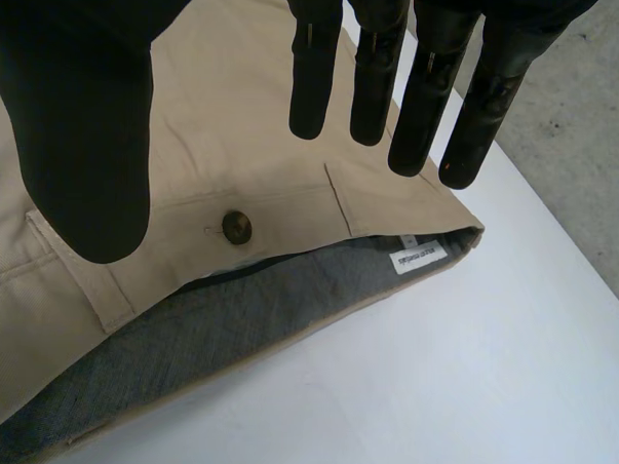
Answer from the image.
- Report the depth value at the white label at (x=420, y=260).
- 31.3 cm
- Between the spot at pixel (x=535, y=315) and the spot at pixel (x=226, y=439), which is nearer the lens?
- the spot at pixel (x=226, y=439)
- How far off is the white label at (x=420, y=260) from the spot at pixel (x=321, y=399)?
- 14.6 cm
- I'd like to know which is nearer the camera: the spot at pixel (x=313, y=387) or the spot at pixel (x=371, y=342).
- the spot at pixel (x=313, y=387)
- distance camera the spot at pixel (x=321, y=399)
- 21.0 cm
- how far the spot at pixel (x=215, y=389) from the spot at pixel (x=371, y=342)
- 10.3 cm
- Give an estimate of the distance between the spot at pixel (x=313, y=387) and the spot at pixel (x=226, y=439).
- 5.4 cm
